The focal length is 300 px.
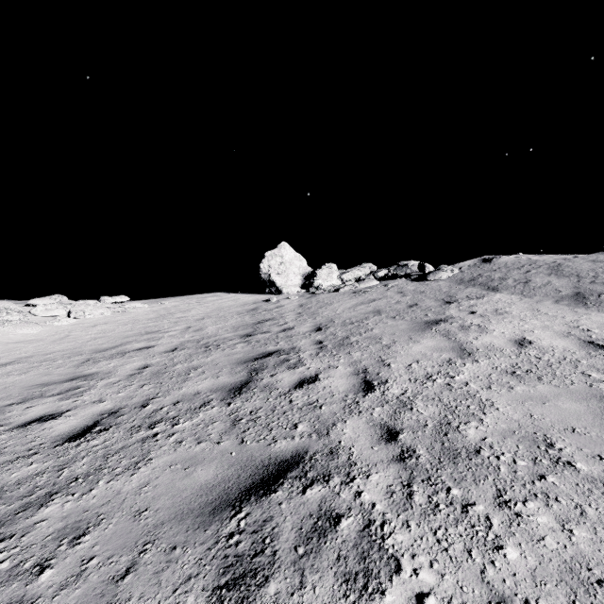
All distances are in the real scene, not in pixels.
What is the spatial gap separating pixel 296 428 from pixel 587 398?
11.4ft

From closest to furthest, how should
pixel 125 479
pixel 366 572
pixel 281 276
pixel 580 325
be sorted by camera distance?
pixel 366 572 < pixel 125 479 < pixel 580 325 < pixel 281 276

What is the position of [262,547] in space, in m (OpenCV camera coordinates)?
(-0.27, 1.68, 2.07)

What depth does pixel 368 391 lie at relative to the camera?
4543 mm

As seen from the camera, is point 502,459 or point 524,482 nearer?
point 524,482

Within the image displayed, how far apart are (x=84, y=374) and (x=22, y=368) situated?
6.87ft

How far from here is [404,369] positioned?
5.11 meters

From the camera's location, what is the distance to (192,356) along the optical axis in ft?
24.7

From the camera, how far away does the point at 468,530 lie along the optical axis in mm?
2064

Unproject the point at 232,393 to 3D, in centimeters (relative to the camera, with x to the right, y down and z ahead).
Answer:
(-115, 151, 501)

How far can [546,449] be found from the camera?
110 inches

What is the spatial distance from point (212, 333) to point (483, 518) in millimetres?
8985

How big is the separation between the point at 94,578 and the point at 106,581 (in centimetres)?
10

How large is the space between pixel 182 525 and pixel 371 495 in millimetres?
1501

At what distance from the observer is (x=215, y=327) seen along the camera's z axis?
10789 mm

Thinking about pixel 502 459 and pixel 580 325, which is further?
pixel 580 325

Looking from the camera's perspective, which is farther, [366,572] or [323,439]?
[323,439]

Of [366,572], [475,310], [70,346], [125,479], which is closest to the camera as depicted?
[366,572]

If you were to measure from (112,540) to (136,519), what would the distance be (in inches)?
7.9

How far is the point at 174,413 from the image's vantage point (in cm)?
449

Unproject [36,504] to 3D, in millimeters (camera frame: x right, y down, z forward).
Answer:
(-2464, 1877, 2801)

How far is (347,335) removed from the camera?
303 inches

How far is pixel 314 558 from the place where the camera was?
1.96 m
